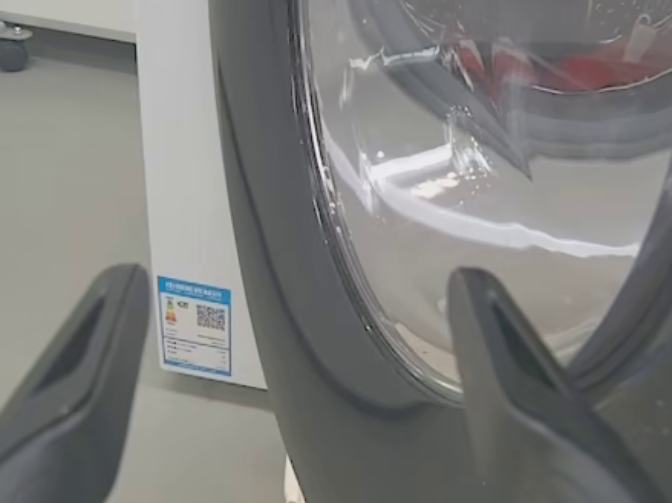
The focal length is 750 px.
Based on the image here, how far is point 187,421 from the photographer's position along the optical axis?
65.2cm

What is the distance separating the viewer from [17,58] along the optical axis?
3.602 feet

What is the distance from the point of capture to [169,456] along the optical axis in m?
0.63

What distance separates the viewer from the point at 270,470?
2.043 ft

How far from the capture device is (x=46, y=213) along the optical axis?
2.802 ft

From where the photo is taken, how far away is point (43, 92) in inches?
41.50

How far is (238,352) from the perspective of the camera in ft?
2.08

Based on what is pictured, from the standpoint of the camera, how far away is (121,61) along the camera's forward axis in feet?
3.66
